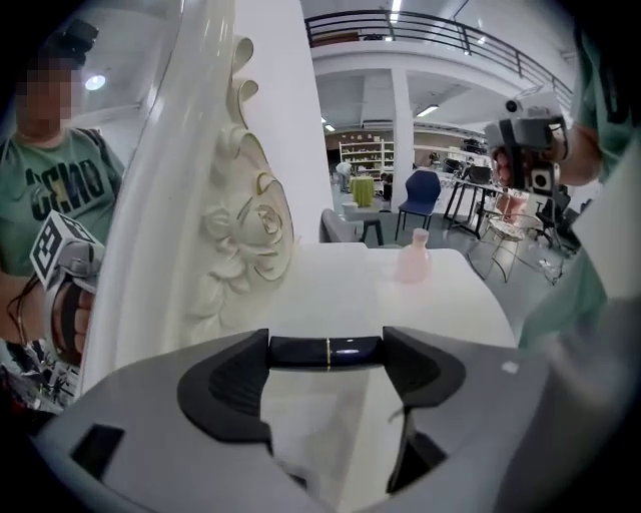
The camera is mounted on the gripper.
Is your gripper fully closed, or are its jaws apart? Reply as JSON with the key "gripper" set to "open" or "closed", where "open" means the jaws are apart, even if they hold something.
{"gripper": "open"}
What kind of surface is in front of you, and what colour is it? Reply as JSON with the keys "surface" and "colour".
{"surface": "tabletop", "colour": "white"}
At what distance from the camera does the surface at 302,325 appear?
Roughly 15.7 cm.
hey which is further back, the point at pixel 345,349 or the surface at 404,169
The farther one is the surface at 404,169.
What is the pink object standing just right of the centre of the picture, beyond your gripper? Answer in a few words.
A small pink bottle or vase
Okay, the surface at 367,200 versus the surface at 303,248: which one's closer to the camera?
The surface at 303,248 is the nearer one.
